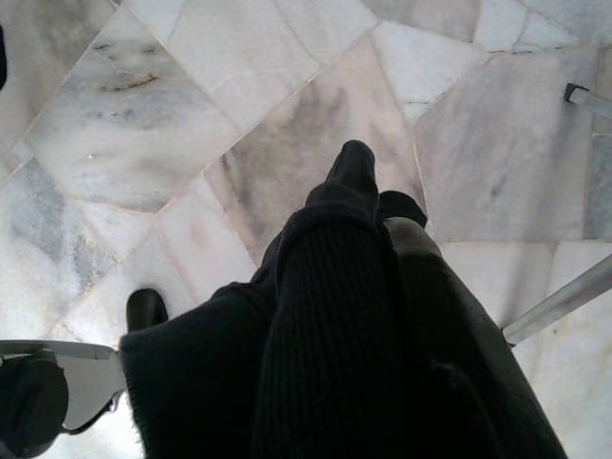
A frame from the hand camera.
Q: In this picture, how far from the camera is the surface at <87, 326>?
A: 70 centimeters.
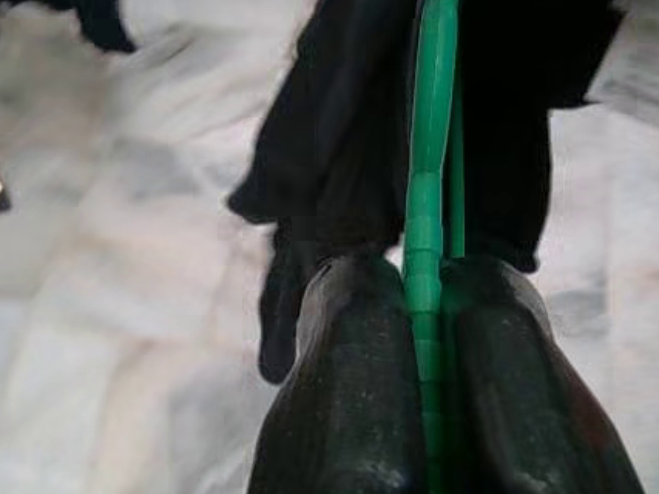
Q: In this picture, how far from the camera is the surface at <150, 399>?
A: 91 centimeters.
